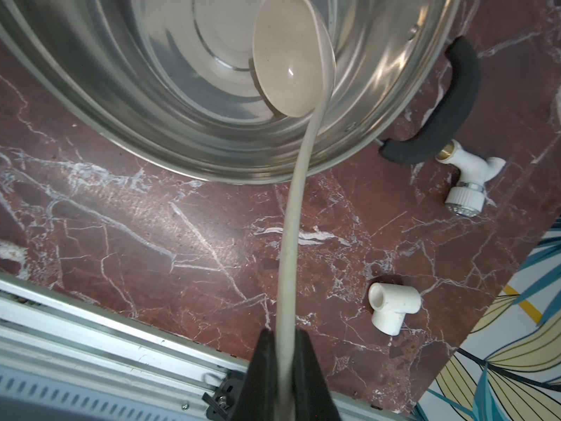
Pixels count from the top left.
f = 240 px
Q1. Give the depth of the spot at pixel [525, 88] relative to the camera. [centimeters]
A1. 29.9 cm

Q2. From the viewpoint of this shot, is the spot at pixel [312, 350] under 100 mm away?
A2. Yes

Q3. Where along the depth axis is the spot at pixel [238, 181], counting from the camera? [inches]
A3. 5.7 in

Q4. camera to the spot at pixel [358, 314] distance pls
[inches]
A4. 13.7 in

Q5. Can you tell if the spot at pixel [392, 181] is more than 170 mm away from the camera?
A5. Yes

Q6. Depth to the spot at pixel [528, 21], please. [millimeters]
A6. 275 mm

